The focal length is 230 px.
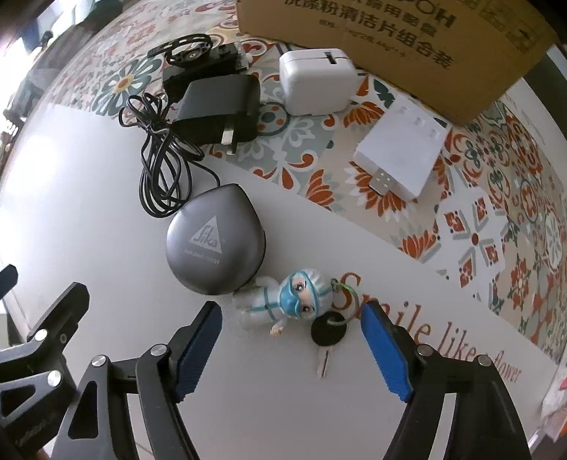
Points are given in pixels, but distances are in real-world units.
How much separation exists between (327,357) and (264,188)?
112mm

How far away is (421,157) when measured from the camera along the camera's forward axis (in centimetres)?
12.6

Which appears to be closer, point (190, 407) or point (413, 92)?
point (190, 407)

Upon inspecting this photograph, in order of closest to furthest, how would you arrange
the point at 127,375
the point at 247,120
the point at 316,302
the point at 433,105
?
the point at 127,375
the point at 316,302
the point at 247,120
the point at 433,105

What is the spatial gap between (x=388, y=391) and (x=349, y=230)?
0.118m

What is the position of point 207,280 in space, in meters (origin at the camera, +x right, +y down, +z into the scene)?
(-0.038, 0.025, 0.106)

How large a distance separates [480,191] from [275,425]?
24.7 cm

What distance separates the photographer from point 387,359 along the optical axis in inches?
2.89

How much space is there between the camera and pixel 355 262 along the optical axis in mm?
132

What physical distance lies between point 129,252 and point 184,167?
0.230ft

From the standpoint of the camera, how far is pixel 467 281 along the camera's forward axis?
0.420 feet

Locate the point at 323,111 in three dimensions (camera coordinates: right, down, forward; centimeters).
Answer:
(2.7, -8.4, 14.4)

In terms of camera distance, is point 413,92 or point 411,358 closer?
point 411,358

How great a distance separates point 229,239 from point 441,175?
0.521ft

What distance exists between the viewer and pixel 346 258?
132 mm

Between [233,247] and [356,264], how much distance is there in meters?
0.074

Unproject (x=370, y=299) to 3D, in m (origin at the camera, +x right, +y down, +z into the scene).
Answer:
(0.054, 0.042, 0.128)

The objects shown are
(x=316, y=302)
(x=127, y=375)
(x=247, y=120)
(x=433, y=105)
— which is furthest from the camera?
(x=433, y=105)

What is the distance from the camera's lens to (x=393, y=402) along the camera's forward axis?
0.114 meters

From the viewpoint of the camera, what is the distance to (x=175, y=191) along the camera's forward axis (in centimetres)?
14.0

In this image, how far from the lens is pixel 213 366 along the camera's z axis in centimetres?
12.1

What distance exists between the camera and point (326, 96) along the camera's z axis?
12.7cm

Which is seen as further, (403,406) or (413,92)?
(413,92)
